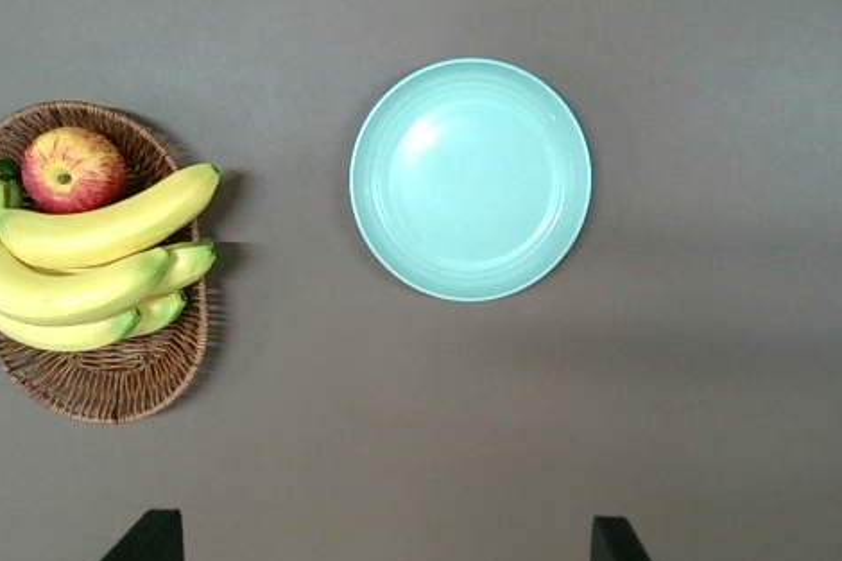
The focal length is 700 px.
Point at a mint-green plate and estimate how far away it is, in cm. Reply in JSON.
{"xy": [472, 155], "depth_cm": 58.9}
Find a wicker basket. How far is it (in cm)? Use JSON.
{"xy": [126, 382], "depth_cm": 63.3}
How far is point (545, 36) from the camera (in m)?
0.570
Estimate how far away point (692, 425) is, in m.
0.634
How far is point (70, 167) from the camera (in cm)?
53.4
